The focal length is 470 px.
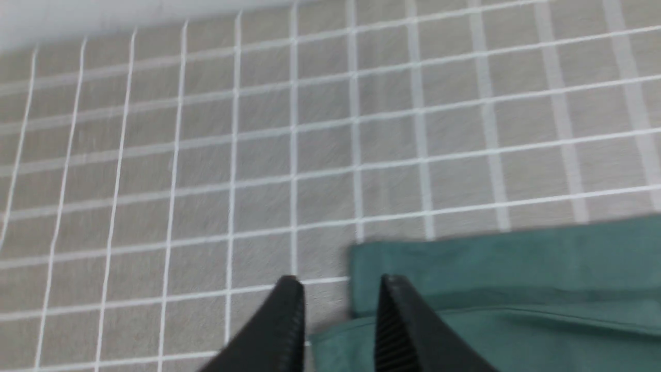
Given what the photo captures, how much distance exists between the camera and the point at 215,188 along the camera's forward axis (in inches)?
13.70

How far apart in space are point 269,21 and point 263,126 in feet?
0.307

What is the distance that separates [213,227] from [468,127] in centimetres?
19.5

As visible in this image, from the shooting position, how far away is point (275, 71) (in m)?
0.369

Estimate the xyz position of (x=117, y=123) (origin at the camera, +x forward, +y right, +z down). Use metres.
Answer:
(0.381, -0.175, -0.055)

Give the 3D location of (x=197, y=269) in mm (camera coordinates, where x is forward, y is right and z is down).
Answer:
(331, -96, 55)

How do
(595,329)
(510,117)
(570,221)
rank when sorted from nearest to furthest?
(595,329) < (570,221) < (510,117)

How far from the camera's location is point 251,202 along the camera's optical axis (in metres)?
0.339

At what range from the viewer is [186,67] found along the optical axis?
0.385m

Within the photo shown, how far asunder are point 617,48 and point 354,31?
7.33 inches

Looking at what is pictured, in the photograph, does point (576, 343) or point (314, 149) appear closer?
point (576, 343)

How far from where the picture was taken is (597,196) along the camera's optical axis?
29.6 cm

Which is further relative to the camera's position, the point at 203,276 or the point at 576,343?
the point at 203,276

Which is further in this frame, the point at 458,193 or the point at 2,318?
the point at 2,318

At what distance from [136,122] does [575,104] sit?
0.328 metres

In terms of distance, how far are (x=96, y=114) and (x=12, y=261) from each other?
13.1cm

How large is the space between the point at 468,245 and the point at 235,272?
159 millimetres

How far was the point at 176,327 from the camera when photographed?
1.055 feet

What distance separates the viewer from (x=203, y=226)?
1.116ft

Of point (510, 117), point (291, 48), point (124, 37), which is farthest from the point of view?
point (124, 37)

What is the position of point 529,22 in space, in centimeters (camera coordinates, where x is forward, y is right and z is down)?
(34.1, 14.3, -12.3)

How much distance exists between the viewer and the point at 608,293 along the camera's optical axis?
273 millimetres

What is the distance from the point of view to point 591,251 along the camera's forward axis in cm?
28.4
